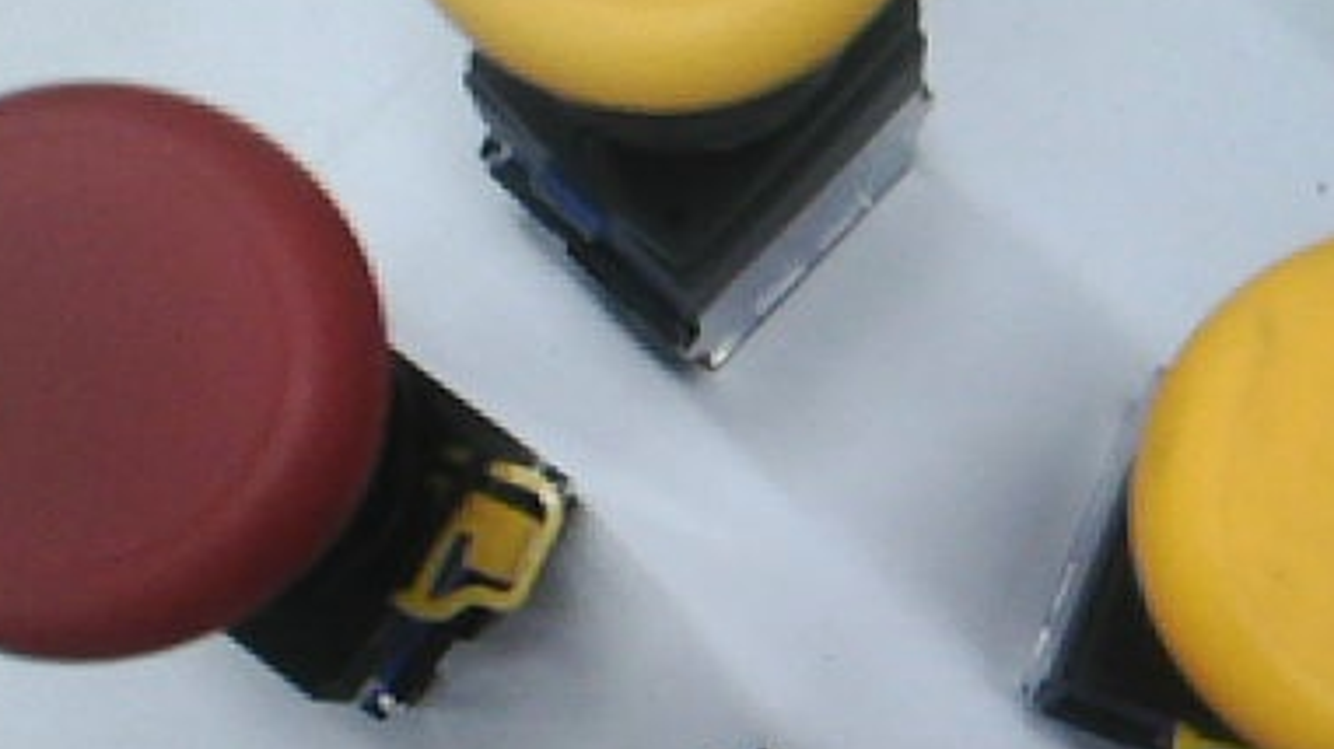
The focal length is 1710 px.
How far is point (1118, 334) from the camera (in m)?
0.19
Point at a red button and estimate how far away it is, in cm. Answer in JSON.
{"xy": [92, 386], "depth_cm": 11.1}
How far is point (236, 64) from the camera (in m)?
0.19
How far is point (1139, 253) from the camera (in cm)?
19.0
